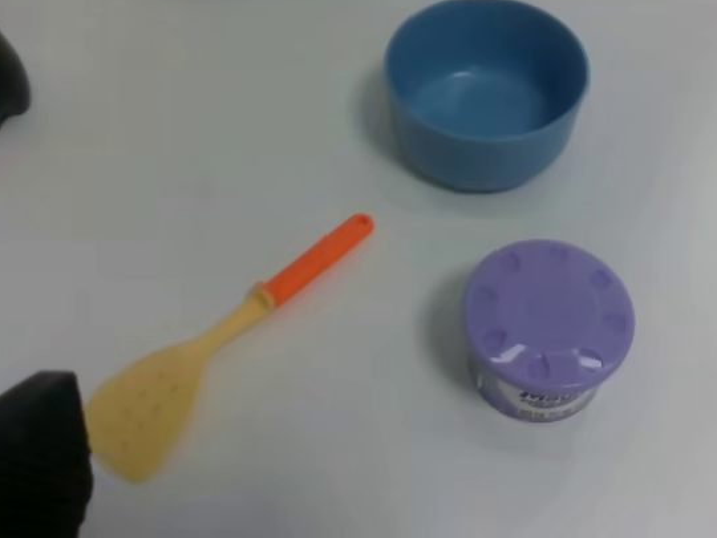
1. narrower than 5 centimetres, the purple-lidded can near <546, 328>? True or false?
False
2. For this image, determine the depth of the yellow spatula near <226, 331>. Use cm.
That's 40.3 centimetres.
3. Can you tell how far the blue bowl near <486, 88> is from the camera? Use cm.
About 50.1 centimetres from the camera.
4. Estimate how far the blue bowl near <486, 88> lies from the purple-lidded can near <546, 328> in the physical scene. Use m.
Just about 0.198 metres.
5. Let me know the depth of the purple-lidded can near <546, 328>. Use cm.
It's about 35.1 centimetres away.
